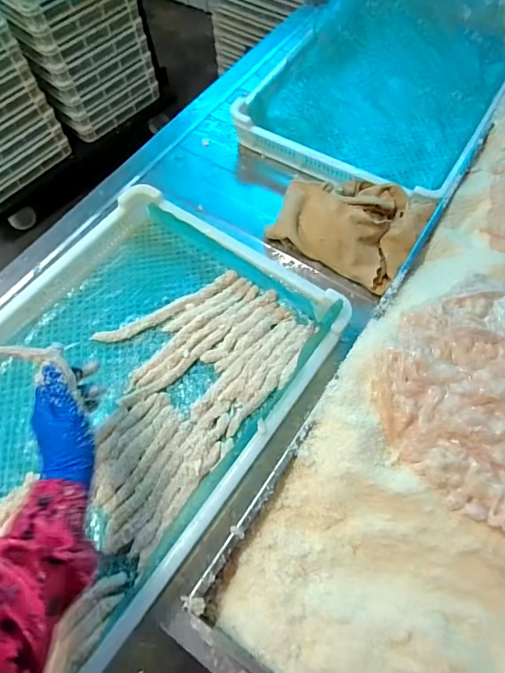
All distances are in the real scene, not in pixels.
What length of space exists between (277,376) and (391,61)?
28.26 inches

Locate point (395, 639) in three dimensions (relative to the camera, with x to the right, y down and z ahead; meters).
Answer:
(0.129, 0.273, 0.394)

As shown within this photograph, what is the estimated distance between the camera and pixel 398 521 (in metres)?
0.434

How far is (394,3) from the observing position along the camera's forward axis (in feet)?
3.015

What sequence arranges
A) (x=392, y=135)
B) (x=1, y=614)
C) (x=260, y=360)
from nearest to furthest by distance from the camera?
(x=1, y=614), (x=260, y=360), (x=392, y=135)

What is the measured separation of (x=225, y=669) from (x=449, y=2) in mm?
1252

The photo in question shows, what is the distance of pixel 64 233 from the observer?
0.742 metres

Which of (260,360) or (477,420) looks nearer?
(477,420)

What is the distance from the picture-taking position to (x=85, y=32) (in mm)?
1519

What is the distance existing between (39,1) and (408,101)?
4.086 ft

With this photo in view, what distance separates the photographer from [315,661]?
39.3 centimetres

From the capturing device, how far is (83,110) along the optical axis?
5.550 ft

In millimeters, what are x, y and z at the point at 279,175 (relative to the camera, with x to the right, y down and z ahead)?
(49, -286, 769)

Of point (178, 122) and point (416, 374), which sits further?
point (178, 122)

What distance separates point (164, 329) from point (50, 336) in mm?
160

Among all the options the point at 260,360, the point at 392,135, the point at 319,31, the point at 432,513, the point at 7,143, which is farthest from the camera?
the point at 7,143

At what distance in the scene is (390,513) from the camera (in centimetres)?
43.6

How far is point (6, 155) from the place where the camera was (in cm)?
159.3

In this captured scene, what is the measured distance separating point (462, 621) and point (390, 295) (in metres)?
0.346

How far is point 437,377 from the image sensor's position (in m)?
0.463

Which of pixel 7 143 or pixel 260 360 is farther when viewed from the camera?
pixel 7 143

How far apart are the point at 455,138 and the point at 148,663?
4.646ft

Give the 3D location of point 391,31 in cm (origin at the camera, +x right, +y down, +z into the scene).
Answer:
(29.2, -64.2, 89.2)
